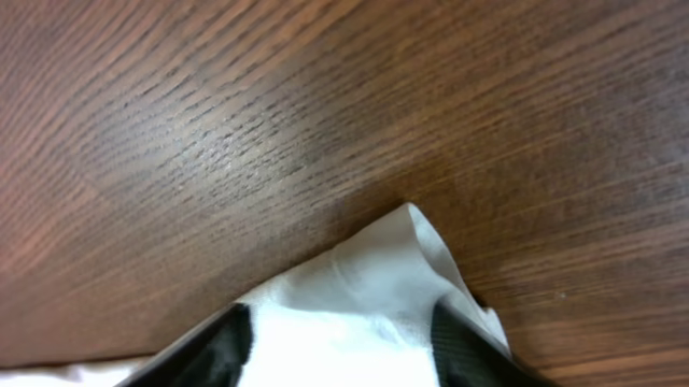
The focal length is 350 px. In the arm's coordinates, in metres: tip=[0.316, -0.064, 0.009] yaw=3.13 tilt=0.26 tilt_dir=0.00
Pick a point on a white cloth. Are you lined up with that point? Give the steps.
White cloth: at (342, 310)
Where the gripper would land: (349, 295)
Offset right in the image ~ -0.003 m
Offset up in the image ~ -0.008 m
Image right, in the arm's axes = (cos(yaw), sin(yaw)) = (cos(3.13), sin(3.13)) = (-1.000, 0.012)
Image up, in the arm's axes = (-sin(yaw), cos(yaw)) = (-0.012, -1.000)
Move = offset right * image right + offset up * image up = -0.003 * (-1.000, 0.012) + (-0.008) * (-0.012, -1.000) = (0.003, 0.008) m
New position = tip + move = (0.316, -0.064) + (0.003, 0.008) = (0.319, -0.056) m
Length of the move = sqrt(0.003**2 + 0.008**2) = 0.009 m
Lined up (within 0.02 m)? 0.009 < 0.02, so yes
